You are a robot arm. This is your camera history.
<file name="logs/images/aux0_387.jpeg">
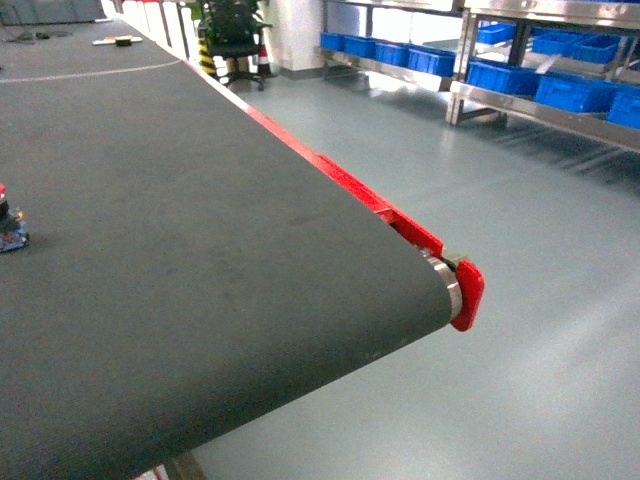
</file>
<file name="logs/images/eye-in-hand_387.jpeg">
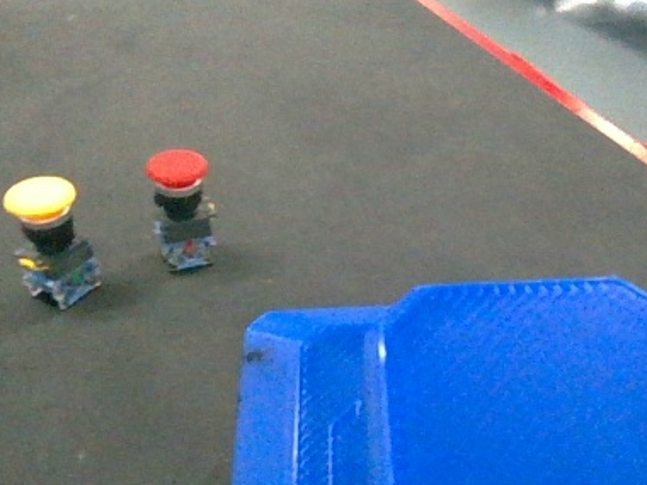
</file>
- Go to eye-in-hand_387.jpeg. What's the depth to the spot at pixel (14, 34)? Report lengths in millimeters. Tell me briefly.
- Close to 888 mm.
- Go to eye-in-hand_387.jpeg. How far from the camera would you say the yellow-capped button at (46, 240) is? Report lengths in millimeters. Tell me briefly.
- That's 428 mm.
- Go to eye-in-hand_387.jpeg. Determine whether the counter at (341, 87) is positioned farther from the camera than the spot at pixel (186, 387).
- Yes
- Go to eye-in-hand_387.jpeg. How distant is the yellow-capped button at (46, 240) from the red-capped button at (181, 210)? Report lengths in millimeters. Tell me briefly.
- They're about 83 mm apart.
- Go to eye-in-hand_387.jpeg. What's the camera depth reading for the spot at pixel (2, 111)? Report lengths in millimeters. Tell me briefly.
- About 706 mm from the camera.
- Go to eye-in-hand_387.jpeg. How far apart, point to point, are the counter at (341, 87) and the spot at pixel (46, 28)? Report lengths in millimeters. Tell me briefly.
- 394 mm or so.
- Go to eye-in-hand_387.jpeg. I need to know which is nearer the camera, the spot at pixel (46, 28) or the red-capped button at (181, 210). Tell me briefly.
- The red-capped button at (181, 210) is in front.
